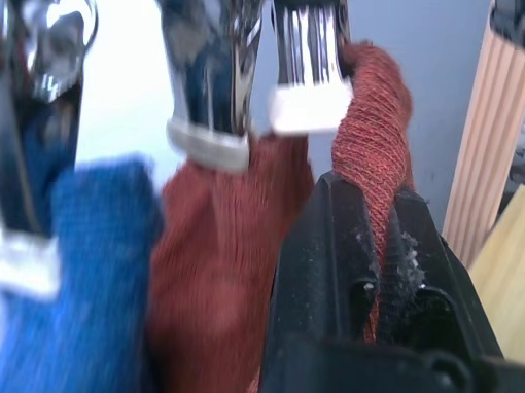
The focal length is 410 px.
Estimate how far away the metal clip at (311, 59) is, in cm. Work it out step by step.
Actual span ≈ 3.3 cm
Edge pixels: (310, 133), (312, 7)
Span in pixels = sqrt((312 - 310)^2 + (133 - 7)^2) = 126 px
Distance from the camera = focal length * actual span / span in pixels = 410 * 3.3 / 126 = 10.7 cm
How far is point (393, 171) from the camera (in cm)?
8.0
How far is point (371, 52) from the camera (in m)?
0.107
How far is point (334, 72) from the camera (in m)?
0.111
